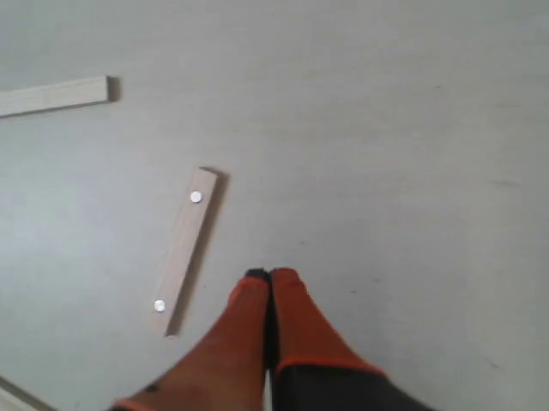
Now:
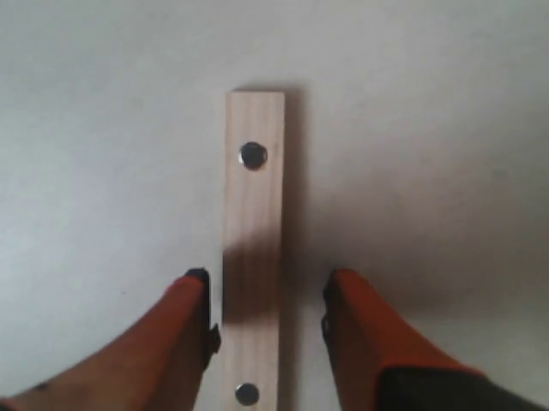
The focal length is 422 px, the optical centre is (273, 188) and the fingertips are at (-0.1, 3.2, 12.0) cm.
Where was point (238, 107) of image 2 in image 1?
[197, 175]
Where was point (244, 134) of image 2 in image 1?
[196, 187]
